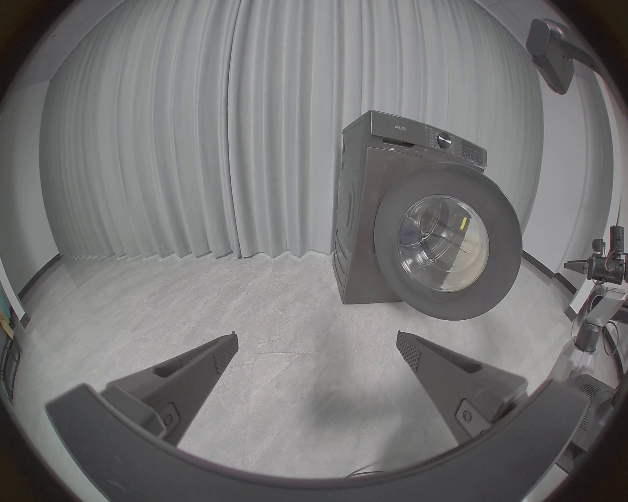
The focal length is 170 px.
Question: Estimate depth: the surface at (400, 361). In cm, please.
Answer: 56.6

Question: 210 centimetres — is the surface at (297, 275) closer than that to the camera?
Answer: Yep

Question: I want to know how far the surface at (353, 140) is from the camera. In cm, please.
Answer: 60.5

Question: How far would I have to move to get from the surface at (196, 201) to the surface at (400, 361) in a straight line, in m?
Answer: 1.461

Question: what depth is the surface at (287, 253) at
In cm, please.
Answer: 129.4

